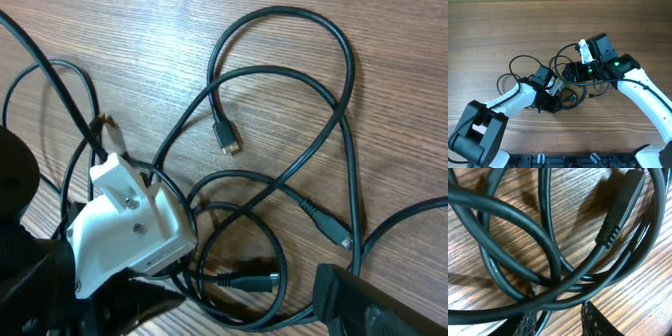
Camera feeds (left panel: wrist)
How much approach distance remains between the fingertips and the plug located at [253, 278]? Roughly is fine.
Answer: 11 centimetres
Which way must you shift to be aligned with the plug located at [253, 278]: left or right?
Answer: right
